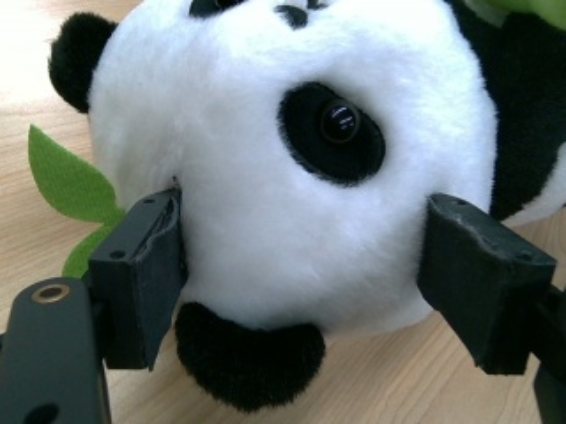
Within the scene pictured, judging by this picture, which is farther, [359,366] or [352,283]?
[359,366]

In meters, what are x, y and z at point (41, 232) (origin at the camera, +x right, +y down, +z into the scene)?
(-0.095, 0.008, 0.144)

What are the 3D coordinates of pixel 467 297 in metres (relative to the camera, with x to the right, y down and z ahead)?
(0.034, 0.016, 0.072)

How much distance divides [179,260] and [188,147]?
0.083ft

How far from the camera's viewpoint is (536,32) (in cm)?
9.3

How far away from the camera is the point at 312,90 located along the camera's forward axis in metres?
0.079

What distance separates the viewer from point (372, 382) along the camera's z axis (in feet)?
0.497

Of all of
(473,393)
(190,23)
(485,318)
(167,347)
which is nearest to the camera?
(485,318)

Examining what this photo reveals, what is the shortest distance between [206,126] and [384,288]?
5.3 centimetres

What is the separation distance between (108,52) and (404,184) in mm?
87

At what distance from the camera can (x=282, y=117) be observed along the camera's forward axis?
0.077 metres

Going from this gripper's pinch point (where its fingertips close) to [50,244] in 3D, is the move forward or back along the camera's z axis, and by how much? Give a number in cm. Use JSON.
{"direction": "forward", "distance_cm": 2.9}

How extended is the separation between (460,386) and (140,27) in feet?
0.577

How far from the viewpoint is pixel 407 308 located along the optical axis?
94mm

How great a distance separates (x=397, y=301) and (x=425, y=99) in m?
0.046

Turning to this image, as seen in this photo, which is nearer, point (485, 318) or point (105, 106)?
point (485, 318)

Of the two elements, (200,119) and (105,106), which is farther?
(105,106)

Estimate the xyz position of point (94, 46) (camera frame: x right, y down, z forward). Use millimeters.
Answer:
(-57, -50, 112)

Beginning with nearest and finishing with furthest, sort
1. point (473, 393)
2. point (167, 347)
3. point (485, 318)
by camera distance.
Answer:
point (485, 318)
point (167, 347)
point (473, 393)

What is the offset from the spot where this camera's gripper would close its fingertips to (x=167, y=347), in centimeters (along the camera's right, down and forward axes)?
(-4.4, 4.1, 2.1)

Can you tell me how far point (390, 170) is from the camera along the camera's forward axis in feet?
0.270

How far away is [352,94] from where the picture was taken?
8.1cm

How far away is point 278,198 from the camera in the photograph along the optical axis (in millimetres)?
78

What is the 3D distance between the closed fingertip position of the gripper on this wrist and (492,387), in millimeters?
121

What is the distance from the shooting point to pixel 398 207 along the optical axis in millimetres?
84

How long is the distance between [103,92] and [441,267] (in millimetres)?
95

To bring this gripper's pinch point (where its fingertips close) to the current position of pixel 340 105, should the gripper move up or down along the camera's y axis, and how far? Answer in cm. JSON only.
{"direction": "up", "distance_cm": 3.0}
